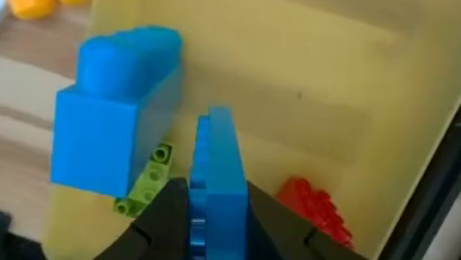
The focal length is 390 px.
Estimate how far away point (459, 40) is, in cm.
23.6
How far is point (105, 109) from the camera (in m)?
0.141
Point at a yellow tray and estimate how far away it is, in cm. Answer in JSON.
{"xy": [337, 8], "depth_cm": 24.0}
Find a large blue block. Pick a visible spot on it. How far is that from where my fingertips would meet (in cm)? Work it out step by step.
Where the fingertips would meet: at (214, 194), depth ≈ 10.9 cm
Large blue block: at (217, 176), depth ≈ 9.7 cm
Ahead = object depth − fingertip depth = 9.7 − 10.9 = -1.2 cm
Right of the fingertips ≈ -0.1 cm
Down from the fingertips ≈ -0.7 cm
Total distance = √(ahead² + right² + down²) = √((-1.2)² + (-0.1)² + (-0.7)²) = 1.4 cm
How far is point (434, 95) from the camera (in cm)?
24.8
